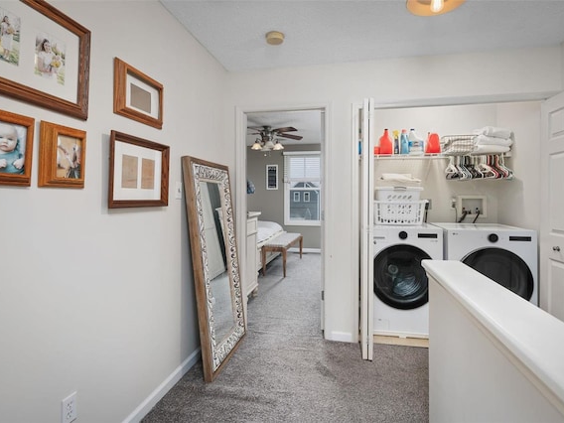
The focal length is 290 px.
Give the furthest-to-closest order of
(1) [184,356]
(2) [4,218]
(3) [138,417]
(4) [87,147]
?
(1) [184,356], (3) [138,417], (4) [87,147], (2) [4,218]

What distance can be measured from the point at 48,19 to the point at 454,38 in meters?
2.50

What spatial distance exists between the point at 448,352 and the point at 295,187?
5948 millimetres

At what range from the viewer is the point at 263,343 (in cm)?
257

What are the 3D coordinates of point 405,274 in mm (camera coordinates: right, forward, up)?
(1148, 2675, -585)

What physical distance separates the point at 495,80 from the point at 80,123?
9.63 feet

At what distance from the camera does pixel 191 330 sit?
221 cm

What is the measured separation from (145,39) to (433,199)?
3.02 meters

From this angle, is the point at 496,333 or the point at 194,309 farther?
the point at 194,309

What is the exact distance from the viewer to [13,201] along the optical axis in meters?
1.03

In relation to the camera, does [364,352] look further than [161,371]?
Yes

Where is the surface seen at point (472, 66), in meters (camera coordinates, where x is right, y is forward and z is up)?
(1.58, 2.39, 1.21)

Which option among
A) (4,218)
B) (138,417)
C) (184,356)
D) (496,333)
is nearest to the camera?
(496,333)

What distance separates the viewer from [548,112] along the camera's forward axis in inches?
89.1

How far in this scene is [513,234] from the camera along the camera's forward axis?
95.6 inches

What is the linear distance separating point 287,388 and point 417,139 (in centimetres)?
246

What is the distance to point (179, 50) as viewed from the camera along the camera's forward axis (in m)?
2.03

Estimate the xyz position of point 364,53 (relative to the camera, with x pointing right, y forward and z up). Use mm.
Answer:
(692, 2408, 1319)

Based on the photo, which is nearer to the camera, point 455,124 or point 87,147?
point 87,147

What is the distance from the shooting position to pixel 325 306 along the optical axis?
2.66 meters

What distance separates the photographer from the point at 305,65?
2.62 meters

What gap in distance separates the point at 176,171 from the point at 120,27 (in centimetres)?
84

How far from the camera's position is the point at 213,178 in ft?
7.81
